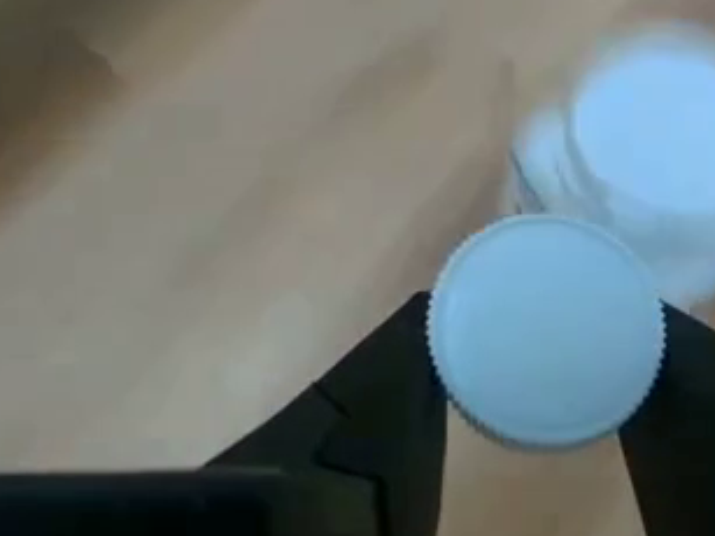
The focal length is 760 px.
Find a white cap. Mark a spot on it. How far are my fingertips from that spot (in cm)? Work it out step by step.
Where the fingertips would meet: at (524, 326), depth: about 11.0 cm
White cap: at (546, 329), depth: about 8.3 cm
Ahead = object depth - fingertip depth = 8.3 - 11.0 = -2.7 cm
Right of the fingertips: about 0.0 cm
Down from the fingertips: about -0.4 cm
Straight-line distance = sqrt(ahead^2 + right^2 + down^2) = sqrt((-2.7)^2 + 0.0^2 + (-0.4)^2) = 2.7 cm
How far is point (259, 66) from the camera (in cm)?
23.0
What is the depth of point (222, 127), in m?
0.22
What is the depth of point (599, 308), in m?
0.08
